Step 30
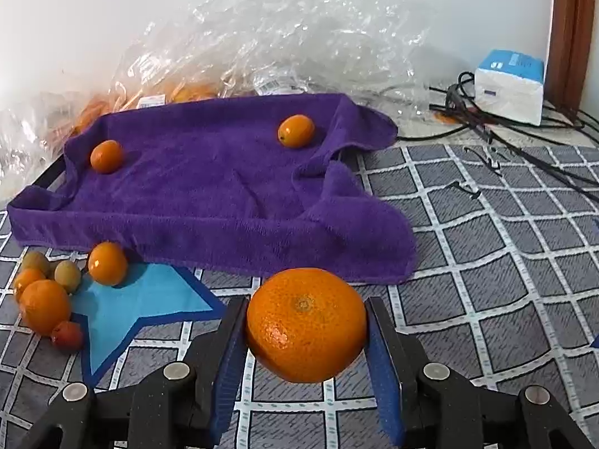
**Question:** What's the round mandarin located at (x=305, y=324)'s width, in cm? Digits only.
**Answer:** 3.7

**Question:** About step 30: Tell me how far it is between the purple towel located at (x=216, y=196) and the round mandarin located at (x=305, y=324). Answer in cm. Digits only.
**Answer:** 20.7

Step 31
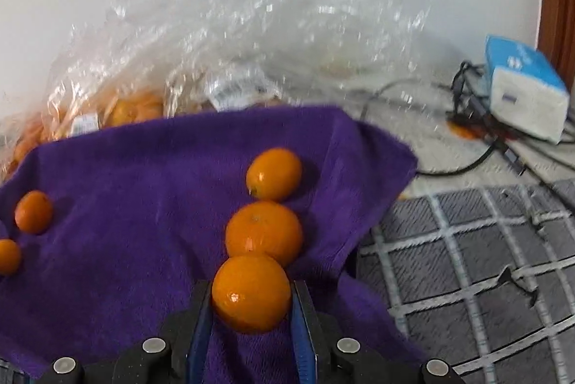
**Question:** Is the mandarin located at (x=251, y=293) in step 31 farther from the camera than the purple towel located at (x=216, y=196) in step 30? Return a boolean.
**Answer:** False

